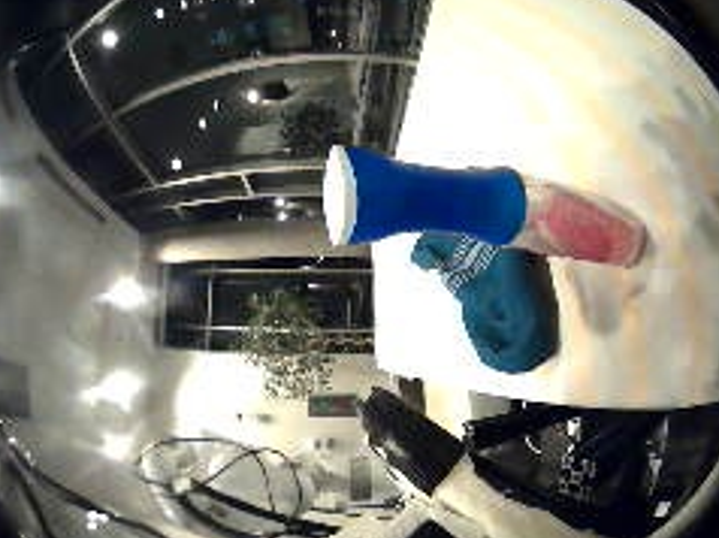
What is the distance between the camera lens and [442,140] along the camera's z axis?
1.748ft

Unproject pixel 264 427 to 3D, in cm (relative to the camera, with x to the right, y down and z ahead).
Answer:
(-112.7, 184.7, 219.5)

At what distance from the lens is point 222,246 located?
267.5 cm

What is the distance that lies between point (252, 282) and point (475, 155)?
11.197ft

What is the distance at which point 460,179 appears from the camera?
0.11 metres

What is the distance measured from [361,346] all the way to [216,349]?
2087mm

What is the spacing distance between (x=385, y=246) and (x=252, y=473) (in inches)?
43.67

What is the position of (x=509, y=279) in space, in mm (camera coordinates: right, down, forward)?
(172, 10, 237)

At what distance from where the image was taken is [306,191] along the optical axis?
2996mm

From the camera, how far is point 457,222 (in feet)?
0.39

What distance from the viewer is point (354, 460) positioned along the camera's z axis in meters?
0.37

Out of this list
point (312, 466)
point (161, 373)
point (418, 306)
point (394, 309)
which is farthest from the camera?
point (161, 373)

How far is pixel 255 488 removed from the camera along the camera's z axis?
0.25 m

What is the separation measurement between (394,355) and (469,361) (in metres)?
0.61

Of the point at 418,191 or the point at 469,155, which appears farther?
the point at 469,155

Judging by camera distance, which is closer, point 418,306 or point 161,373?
point 418,306

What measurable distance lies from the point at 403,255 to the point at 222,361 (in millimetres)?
2831

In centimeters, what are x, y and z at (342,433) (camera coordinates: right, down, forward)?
(-19.6, 193.7, 230.5)

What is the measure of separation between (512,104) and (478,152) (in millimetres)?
120

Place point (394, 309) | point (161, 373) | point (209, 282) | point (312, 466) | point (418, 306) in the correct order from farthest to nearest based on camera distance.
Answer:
point (209, 282) → point (161, 373) → point (394, 309) → point (418, 306) → point (312, 466)

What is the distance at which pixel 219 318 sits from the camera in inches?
117.29

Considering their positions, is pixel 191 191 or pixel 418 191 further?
pixel 191 191

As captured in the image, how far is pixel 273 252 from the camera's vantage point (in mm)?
2819
